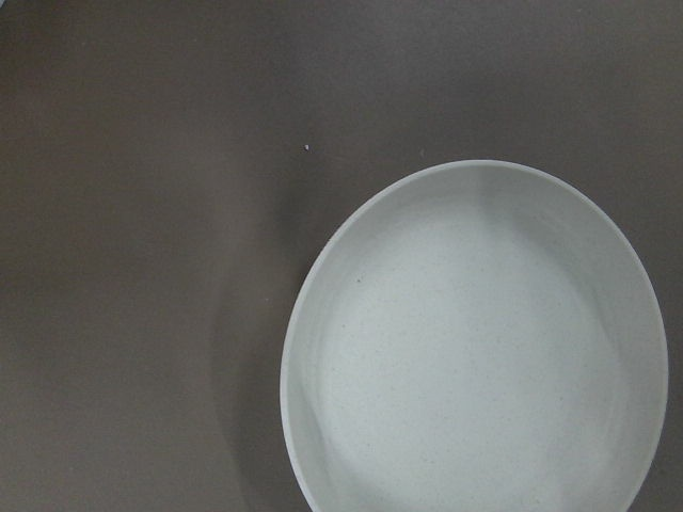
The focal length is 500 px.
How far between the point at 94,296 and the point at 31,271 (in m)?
0.027

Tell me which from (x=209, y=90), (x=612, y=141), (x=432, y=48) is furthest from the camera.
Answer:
(x=612, y=141)

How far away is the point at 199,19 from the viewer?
23.2 centimetres

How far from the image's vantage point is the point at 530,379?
0.264 meters

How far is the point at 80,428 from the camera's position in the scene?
0.211 metres

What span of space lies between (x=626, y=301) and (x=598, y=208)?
5.4cm

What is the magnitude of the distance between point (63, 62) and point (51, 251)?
0.083 meters

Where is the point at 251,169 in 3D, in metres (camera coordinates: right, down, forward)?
(-0.043, -0.042, 0.234)

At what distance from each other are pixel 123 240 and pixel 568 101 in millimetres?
246

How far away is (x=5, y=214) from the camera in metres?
0.208

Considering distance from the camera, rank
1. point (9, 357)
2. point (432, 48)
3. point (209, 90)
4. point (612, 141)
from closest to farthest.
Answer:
point (9, 357) < point (209, 90) < point (432, 48) < point (612, 141)

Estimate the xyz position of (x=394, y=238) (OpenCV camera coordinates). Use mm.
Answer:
(26, -10, 247)

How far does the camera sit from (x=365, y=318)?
0.243 metres

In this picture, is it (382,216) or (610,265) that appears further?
(610,265)

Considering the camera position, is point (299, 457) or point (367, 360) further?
point (367, 360)

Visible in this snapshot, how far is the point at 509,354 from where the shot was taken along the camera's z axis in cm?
26.1

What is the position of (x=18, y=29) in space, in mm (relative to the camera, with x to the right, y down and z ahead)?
(-139, -99, 212)

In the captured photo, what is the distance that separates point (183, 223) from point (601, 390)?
236 millimetres

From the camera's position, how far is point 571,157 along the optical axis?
0.279 meters

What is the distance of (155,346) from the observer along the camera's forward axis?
0.220m

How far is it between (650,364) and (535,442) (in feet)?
0.250

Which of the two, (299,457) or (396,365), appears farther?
(396,365)

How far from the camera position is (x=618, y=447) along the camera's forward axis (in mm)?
263
